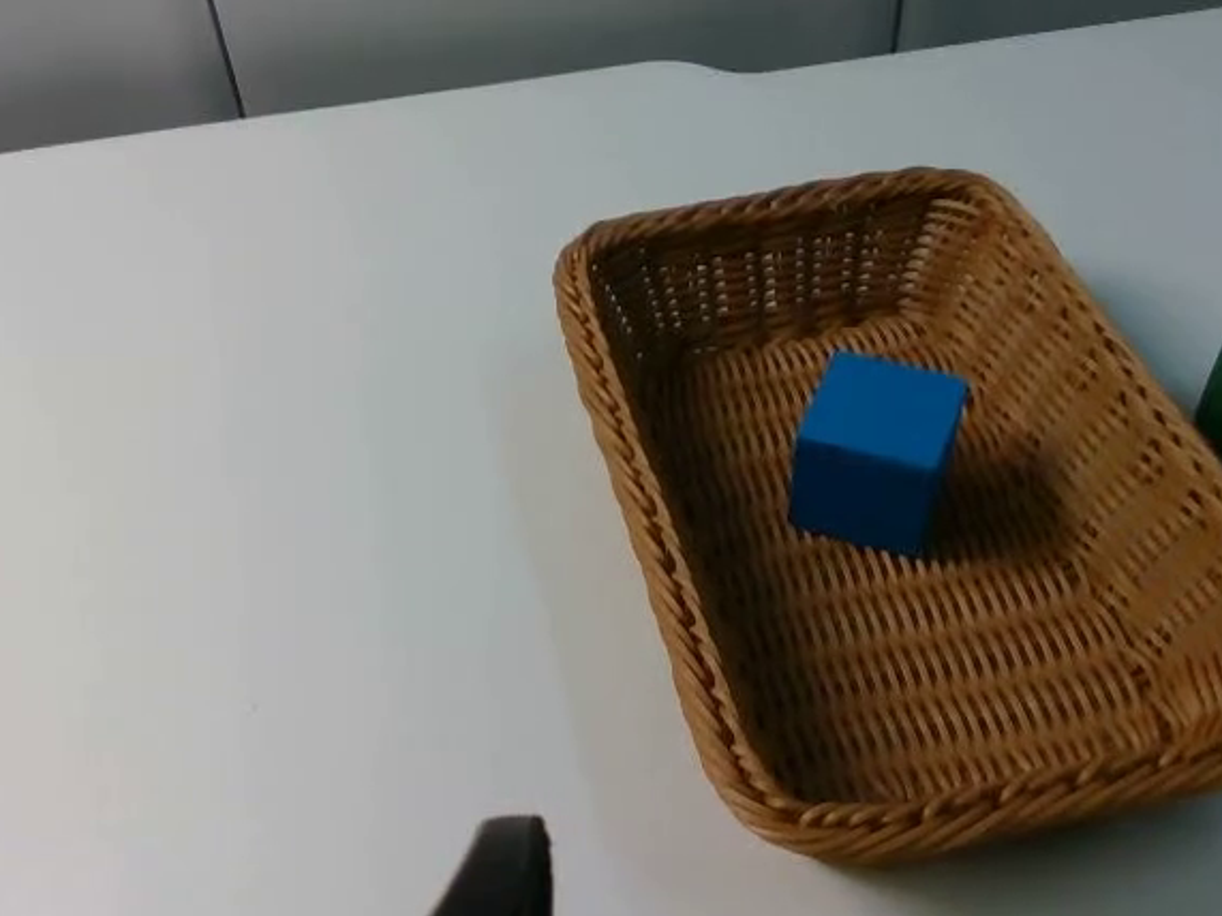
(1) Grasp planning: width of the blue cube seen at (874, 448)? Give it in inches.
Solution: 2.1 inches.
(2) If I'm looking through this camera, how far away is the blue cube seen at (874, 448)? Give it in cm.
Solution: 46.9 centimeters.
